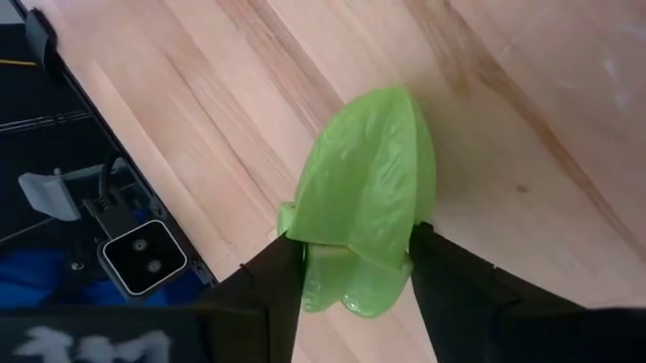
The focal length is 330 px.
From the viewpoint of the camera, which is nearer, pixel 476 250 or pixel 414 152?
pixel 414 152

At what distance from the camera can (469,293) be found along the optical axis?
0.067m

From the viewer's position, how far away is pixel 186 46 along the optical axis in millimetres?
147

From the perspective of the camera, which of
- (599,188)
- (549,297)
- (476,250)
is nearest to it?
(549,297)

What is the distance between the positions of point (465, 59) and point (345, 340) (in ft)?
0.468

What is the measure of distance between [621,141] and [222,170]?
152 millimetres

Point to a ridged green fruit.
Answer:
[365,197]

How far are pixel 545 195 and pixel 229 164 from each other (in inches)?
5.15

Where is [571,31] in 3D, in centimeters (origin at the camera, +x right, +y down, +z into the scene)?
(5.8, -3.5, 7.6)

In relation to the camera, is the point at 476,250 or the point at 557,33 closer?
the point at 557,33

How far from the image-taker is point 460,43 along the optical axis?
3.50 inches

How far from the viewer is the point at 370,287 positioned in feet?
0.325

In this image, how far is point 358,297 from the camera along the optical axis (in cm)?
10.1

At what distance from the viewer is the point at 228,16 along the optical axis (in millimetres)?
128

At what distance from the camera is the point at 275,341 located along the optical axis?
0.065 m

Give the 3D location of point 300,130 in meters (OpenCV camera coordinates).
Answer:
(-0.009, -0.021, 0.131)

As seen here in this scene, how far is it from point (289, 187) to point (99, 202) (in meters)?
0.188

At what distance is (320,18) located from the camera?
0.108 meters
